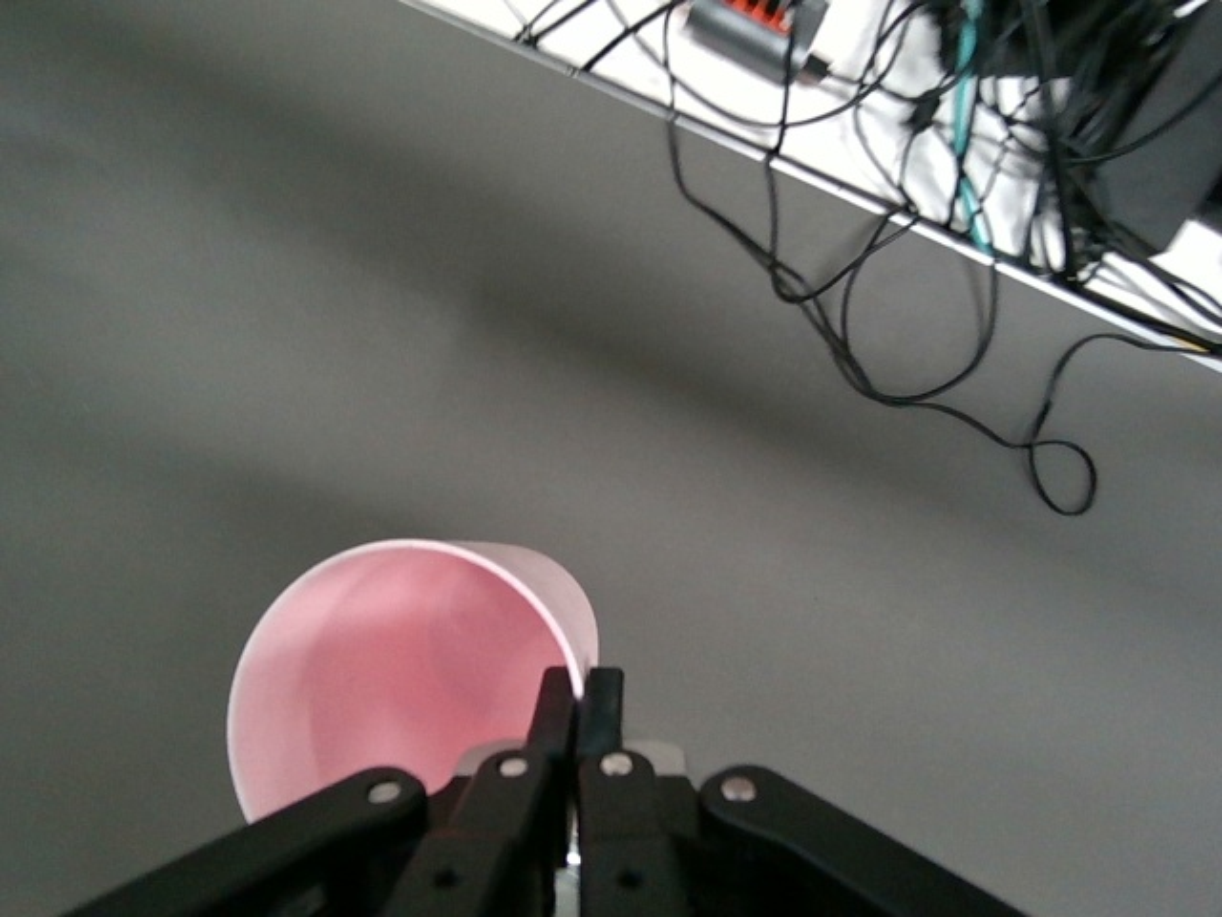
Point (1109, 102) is 4.1 cm above the floor.
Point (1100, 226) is 2.5 cm above the floor.
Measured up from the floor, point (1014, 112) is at 1.7 cm.
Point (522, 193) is 0.0 cm above the floor.
